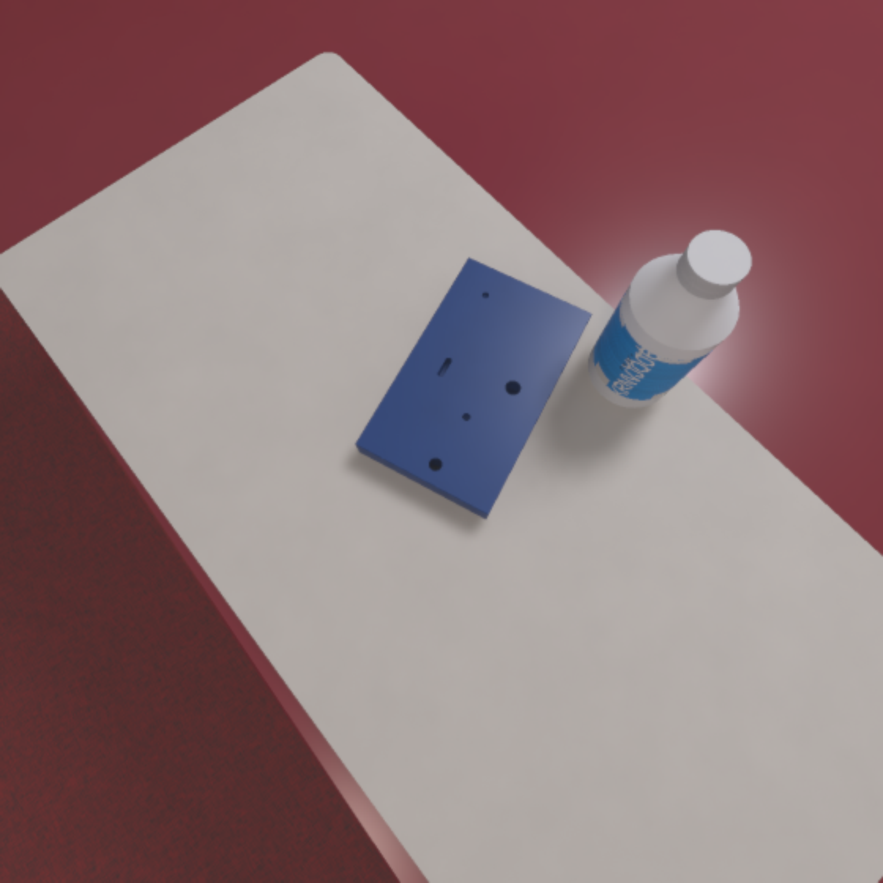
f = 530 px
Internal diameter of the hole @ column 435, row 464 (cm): 0.9
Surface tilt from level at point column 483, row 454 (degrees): 0
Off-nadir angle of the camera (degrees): 16
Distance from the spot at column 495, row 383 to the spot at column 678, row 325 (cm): 11.7
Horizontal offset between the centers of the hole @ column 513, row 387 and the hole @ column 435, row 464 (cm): 7.2
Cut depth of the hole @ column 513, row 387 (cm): 1.4
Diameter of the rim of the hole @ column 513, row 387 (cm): 1.0
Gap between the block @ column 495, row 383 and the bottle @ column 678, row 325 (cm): 1.1
